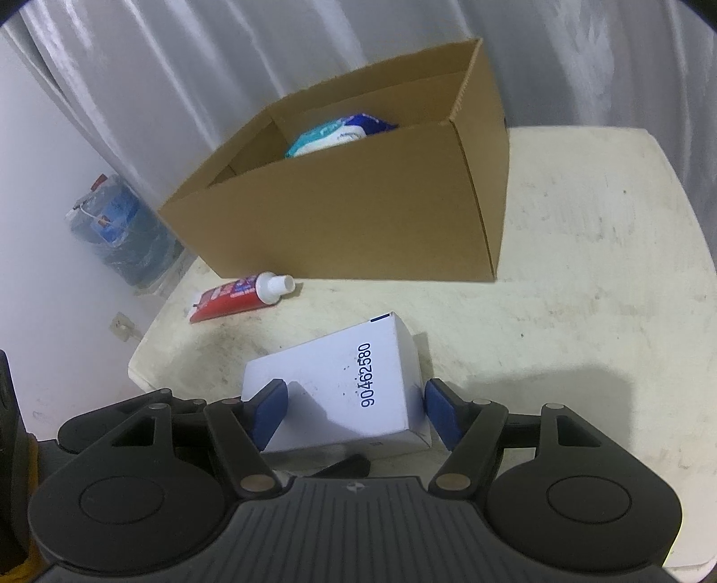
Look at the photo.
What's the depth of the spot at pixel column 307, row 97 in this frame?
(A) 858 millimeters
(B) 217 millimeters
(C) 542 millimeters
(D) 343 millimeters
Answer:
D
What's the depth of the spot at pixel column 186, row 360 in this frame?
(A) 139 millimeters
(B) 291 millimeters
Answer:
B
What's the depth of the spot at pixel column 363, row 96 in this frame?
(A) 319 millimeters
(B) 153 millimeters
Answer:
A
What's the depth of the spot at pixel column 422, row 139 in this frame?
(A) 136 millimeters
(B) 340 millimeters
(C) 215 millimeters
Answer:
A
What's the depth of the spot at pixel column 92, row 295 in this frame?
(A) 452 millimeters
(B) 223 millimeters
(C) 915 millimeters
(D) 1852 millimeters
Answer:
C
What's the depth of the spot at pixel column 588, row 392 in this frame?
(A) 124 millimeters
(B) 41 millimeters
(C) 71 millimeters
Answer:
A
